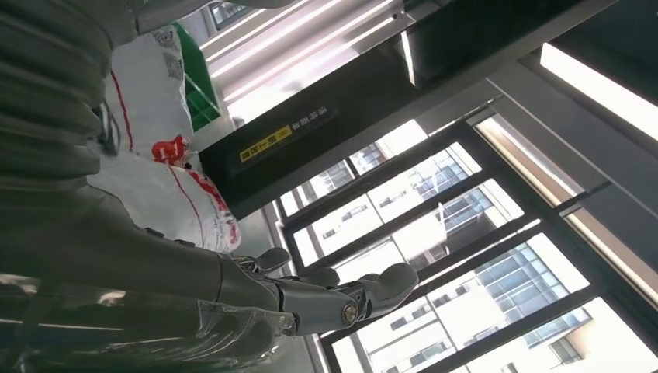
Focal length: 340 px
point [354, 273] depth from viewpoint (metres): 2.70
